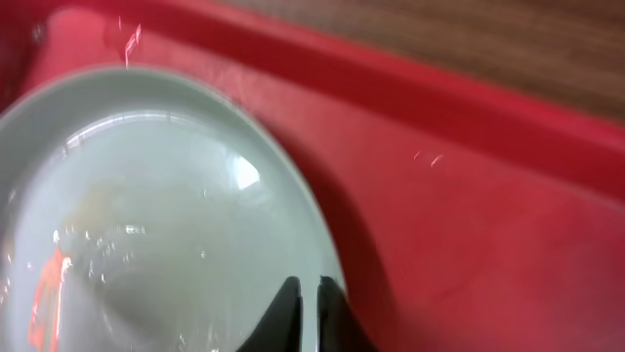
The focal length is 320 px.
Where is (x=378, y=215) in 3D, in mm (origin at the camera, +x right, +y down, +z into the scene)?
(23, 14, 107)

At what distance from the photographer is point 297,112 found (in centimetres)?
11.7

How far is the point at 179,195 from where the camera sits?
123 mm

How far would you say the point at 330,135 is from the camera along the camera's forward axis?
11.3 cm

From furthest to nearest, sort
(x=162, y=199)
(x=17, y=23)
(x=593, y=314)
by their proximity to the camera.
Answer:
1. (x=17, y=23)
2. (x=162, y=199)
3. (x=593, y=314)

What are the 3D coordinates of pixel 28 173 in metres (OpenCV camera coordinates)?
(-0.127, -0.001, 0.142)

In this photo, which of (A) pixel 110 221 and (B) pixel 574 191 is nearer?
(B) pixel 574 191

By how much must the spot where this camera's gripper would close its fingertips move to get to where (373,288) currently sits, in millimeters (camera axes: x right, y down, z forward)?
(21, 3, 10)

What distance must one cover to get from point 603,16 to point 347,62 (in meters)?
0.079

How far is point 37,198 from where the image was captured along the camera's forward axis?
144 mm

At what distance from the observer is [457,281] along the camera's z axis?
98mm

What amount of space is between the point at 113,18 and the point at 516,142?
0.561 ft

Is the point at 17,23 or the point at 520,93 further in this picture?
the point at 17,23

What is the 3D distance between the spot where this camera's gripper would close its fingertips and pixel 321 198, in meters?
0.032

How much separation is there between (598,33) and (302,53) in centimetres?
9.1

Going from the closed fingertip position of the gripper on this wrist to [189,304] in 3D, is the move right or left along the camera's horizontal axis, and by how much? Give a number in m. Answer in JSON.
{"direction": "left", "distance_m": 0.045}

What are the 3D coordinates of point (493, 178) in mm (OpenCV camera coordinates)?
(57, 1, 98)

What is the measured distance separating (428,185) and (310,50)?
0.193 ft

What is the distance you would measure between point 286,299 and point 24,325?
0.141 metres

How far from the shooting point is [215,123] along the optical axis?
11.9cm

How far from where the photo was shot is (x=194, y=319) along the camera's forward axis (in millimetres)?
119

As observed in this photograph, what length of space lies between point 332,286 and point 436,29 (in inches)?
3.61

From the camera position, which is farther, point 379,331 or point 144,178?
point 144,178

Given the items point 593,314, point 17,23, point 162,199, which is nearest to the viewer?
point 593,314

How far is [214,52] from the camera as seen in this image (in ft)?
0.419

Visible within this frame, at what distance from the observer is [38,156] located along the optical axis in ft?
0.457

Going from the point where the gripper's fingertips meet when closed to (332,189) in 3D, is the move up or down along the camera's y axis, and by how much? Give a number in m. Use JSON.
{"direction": "up", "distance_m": 0.030}
